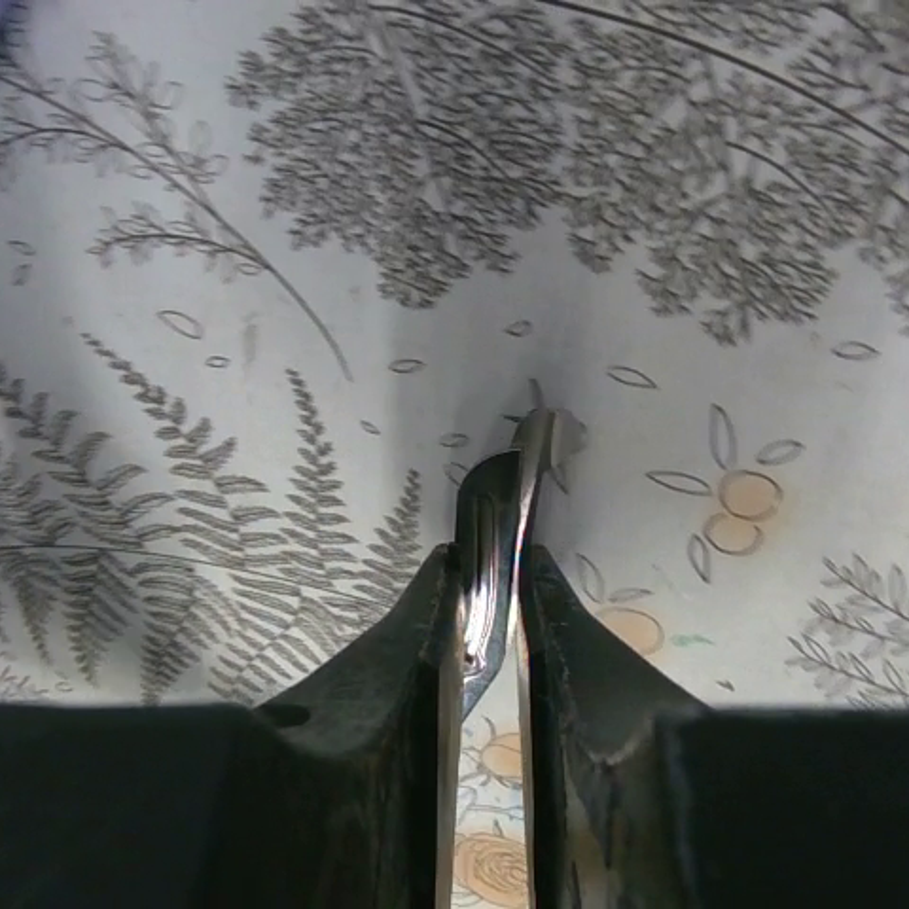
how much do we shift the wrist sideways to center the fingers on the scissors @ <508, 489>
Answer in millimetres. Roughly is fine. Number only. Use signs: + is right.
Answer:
+3
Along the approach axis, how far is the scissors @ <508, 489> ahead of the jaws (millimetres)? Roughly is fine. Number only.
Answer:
8
